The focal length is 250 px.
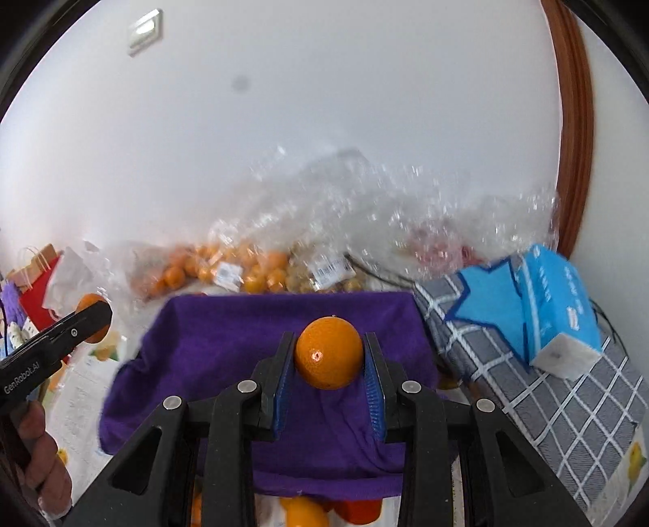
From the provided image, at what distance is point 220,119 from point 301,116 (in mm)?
136

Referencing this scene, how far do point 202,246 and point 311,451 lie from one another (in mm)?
380

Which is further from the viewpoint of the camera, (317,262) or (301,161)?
(301,161)

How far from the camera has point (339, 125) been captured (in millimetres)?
330

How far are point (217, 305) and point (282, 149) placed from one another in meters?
0.255

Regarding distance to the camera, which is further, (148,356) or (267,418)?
(148,356)

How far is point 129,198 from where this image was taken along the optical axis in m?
0.394

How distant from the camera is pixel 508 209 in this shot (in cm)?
35.2

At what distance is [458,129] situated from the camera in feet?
1.027

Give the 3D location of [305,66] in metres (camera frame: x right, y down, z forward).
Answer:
(-0.036, -0.312, 0.274)

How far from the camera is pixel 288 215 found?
37.7cm

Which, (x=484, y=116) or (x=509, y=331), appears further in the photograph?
(x=484, y=116)

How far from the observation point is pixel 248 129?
0.333 m

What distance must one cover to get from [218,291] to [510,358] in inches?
15.60

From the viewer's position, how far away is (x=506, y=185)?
35.1 centimetres

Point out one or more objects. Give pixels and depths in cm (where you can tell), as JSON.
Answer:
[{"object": "smaller orange", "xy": [328, 352], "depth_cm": 10.0}, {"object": "blue tissue pack", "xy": [564, 312]}, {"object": "checked fabric", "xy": [568, 405]}, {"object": "cloth", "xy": [227, 340], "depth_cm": 28.4}]

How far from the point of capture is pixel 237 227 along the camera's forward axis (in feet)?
1.276

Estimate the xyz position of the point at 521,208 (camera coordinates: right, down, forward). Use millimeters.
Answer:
(350, -122, 345)
